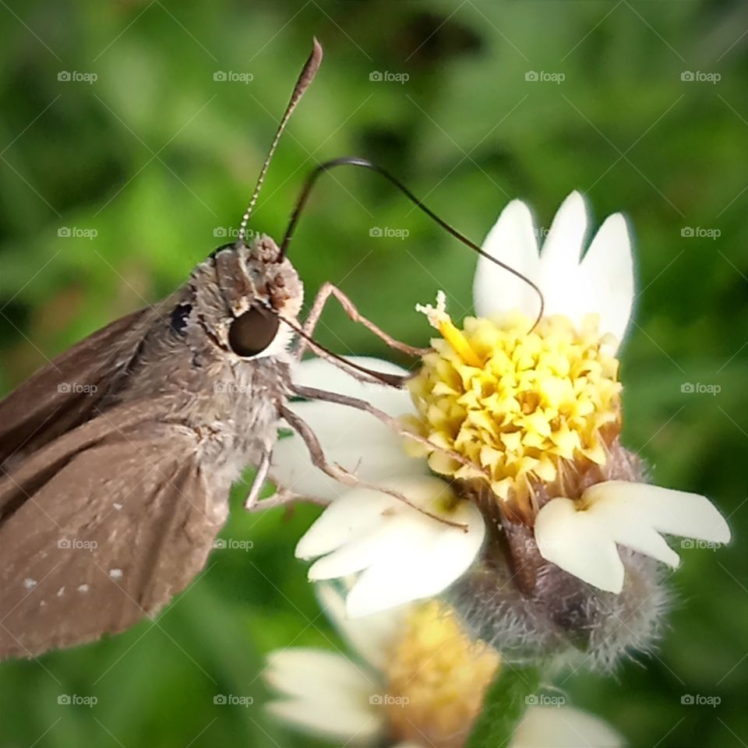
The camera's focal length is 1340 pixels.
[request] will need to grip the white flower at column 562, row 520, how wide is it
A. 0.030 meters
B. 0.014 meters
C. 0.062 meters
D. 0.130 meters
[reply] B
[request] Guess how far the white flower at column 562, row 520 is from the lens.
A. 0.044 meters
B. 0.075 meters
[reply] A
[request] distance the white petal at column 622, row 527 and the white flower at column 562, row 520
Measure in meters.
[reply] 0.002 meters
